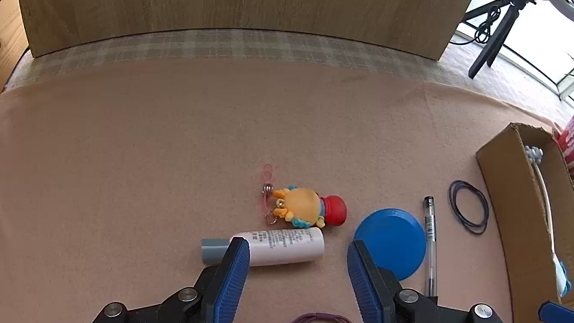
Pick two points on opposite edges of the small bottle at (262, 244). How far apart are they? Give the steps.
Actual size ~ 2.0 cm
Edge pixels: (261, 230), (264, 265)
Apparent size = sqrt((264 - 261)**2 + (265 - 230)**2) = 35 px
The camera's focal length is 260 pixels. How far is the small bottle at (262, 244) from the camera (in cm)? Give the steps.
Distance from the camera = focal length * actual size / apparent size = 260 * 2.0 / 35 = 14.9 cm
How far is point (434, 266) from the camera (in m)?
0.180
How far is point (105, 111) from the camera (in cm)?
16.8
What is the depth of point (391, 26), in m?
0.271
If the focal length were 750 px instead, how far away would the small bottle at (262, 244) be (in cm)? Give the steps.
Distance from the camera = focal length * actual size / apparent size = 750 * 2.0 / 35 = 42.9 cm
